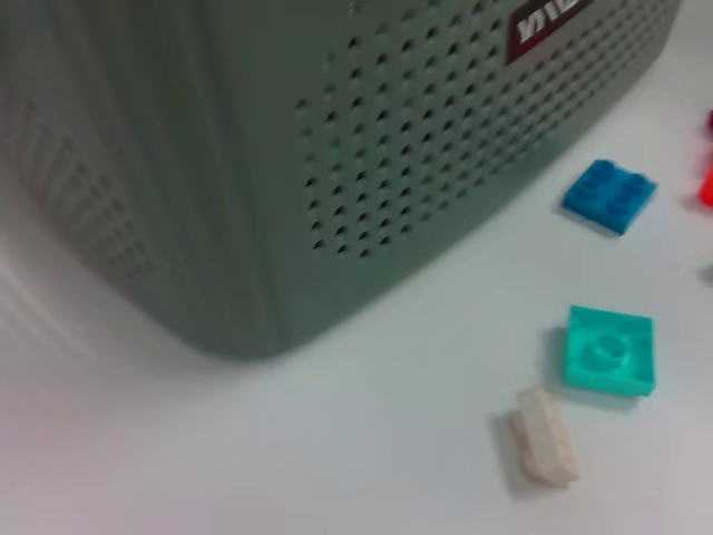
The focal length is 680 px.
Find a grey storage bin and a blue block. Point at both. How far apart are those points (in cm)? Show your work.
Grey storage bin: pixel (256, 164), depth ≈ 19.3 cm
Blue block: pixel (609, 195), depth ≈ 32.2 cm
Offset across the image ≈ 14.9 cm
Depth offset = 32.2 − 19.3 = 12.9 cm
Total distance = √(offset across the image² + depth offset²) = √(14.9² + 12.9²) = 19.7 cm
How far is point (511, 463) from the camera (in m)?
0.249
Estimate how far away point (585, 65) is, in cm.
29.6
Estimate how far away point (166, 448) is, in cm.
26.0
